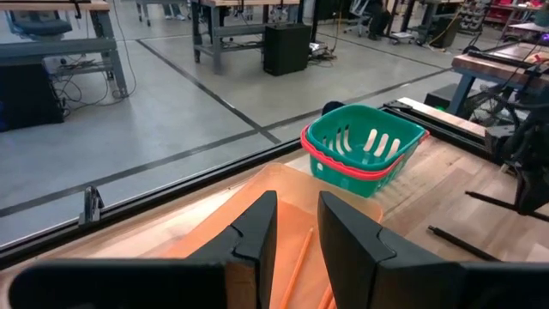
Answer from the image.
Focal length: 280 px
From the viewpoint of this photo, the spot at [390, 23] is 5.33 m away.
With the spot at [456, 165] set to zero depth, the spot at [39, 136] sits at 1.62 m.
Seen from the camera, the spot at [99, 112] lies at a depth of 2.58 m.
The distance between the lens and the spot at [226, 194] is 0.48 m.
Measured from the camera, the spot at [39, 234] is 0.37 m away.
